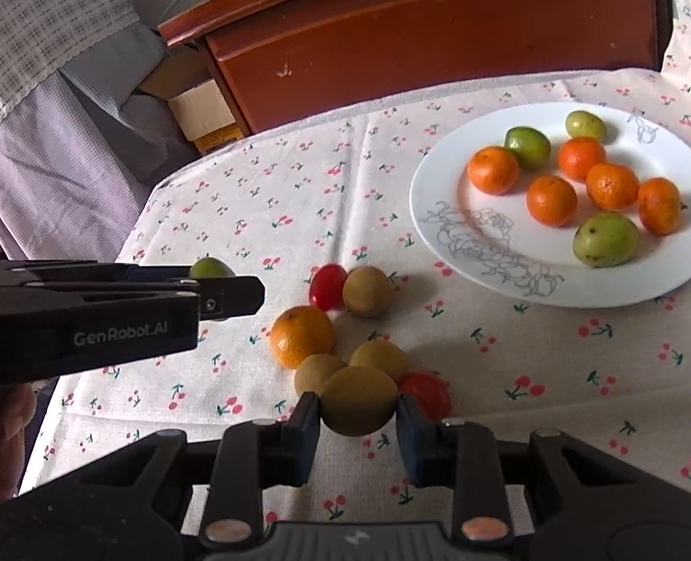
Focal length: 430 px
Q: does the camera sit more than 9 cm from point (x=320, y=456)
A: yes
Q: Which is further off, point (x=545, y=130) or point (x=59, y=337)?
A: point (x=545, y=130)
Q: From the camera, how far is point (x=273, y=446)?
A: 9.3 cm
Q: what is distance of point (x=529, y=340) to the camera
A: 19.4 cm
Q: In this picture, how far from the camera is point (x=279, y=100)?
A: 40.6 cm
